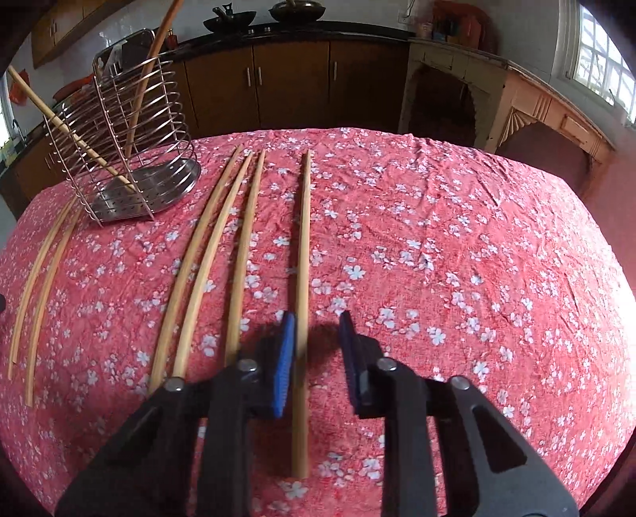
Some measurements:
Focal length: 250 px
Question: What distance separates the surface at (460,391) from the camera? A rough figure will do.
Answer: about 6 centimeters

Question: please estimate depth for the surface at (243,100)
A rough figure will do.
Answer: about 107 centimeters

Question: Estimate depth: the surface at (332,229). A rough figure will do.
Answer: about 18 centimeters

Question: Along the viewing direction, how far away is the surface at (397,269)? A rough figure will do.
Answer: about 16 centimeters

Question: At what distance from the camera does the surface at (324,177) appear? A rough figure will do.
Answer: about 22 centimeters

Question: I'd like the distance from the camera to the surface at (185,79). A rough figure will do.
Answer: about 90 centimeters

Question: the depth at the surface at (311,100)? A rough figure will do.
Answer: about 111 centimeters

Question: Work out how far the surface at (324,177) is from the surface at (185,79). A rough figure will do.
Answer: about 133 centimeters

